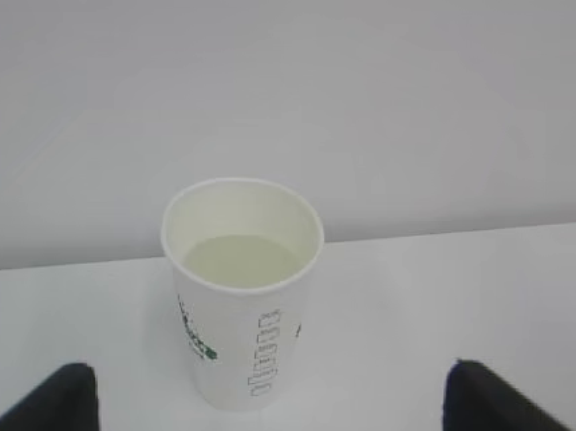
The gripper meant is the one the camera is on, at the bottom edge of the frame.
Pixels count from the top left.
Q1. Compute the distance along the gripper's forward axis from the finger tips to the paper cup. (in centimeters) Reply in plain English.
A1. 18.6 cm ahead.

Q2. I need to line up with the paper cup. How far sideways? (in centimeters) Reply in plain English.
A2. 1.2 cm to the left to line up with the paper cup.

